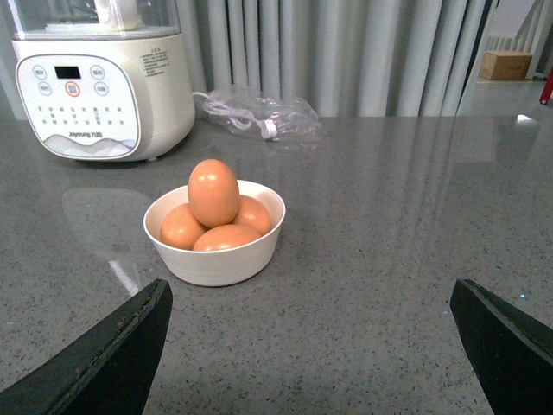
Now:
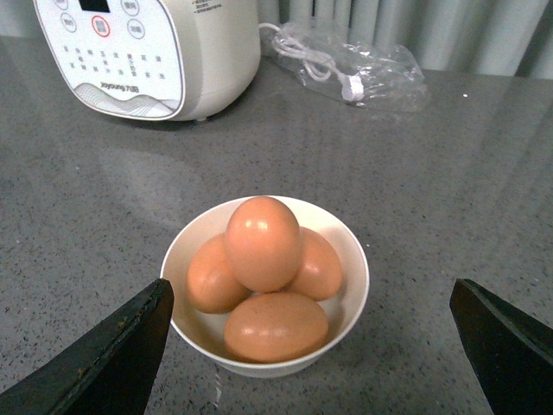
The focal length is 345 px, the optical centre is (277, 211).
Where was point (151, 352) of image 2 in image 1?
on the gripper
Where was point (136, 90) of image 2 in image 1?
[100, 135]
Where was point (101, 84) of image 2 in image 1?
[69, 133]
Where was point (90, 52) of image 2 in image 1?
[61, 109]
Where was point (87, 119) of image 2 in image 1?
[52, 168]
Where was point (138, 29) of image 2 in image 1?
[103, 89]
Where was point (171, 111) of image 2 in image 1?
[129, 149]
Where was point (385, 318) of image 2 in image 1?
[305, 248]
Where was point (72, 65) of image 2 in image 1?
[44, 121]
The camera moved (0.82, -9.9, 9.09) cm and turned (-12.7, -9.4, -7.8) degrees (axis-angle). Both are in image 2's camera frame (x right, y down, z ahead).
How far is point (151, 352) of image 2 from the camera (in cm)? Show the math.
Same point in image 1: it moves with the camera, so can't triangulate
Depth by eye ≈ 8.8 cm
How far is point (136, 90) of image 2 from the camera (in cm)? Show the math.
Same point in image 1: (100, 135)
Lens distortion: small
Without the rotation = (100, 135) rotated by (12.7, 9.4, 7.8) degrees = (172, 37)
Parallax in y = 37 - 90 = -53 px
Pixels from centre = 37 - 211 = -174 px
Depth = (focal length · move down - pixels from centre · move ahead) / parallax = (345 · (-9.9) - (-174) · 9.09) / (-53) = (-3415.5 - (-1581.66)) / (-53) = -1833.84 / (-53) = 34.6 cm
